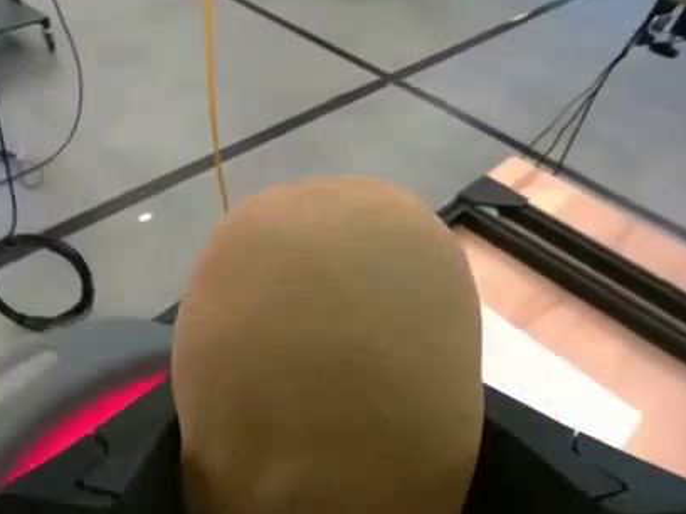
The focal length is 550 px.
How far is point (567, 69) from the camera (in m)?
2.831
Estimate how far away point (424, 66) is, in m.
2.743
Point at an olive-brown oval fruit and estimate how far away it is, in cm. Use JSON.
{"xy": [330, 375], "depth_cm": 7.1}
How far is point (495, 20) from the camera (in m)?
3.207
